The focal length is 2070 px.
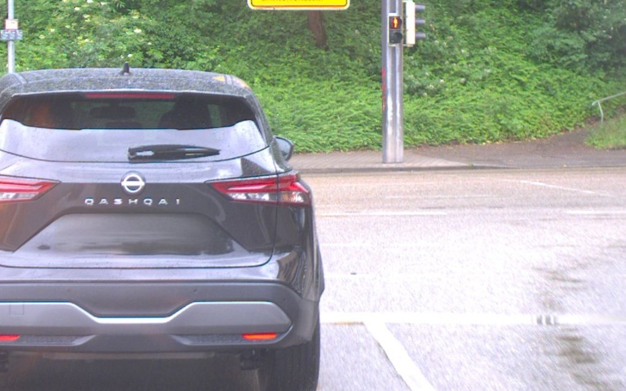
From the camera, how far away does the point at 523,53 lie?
48.1 metres

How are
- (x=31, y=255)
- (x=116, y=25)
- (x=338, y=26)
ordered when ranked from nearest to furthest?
(x=31, y=255) < (x=116, y=25) < (x=338, y=26)

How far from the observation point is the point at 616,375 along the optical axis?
11.5 m

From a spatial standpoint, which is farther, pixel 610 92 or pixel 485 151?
pixel 610 92

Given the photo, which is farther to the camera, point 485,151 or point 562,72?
point 562,72

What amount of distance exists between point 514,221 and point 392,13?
76.4 feet

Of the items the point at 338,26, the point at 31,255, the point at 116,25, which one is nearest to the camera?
the point at 31,255

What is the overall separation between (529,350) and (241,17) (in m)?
35.2

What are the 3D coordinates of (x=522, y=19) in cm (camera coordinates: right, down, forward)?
(490, -409, 4851)

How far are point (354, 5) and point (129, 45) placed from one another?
633 centimetres

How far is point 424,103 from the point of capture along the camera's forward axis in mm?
45449

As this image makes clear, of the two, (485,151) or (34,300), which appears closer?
(34,300)

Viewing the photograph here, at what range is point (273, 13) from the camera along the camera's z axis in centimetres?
4734

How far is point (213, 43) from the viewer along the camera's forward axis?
45.8 meters

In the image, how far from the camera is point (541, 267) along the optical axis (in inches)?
721

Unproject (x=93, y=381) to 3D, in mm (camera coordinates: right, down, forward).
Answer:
(-944, 794, 8886)

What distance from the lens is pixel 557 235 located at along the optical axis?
22.8m

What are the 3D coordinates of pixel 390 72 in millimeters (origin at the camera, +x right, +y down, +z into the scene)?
(1735, -2724, 46150)

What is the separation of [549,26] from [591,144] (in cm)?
462

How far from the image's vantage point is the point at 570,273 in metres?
17.5

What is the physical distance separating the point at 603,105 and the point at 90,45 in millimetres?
12180

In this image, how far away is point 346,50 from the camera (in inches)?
1853

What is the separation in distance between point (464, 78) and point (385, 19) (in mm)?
2684
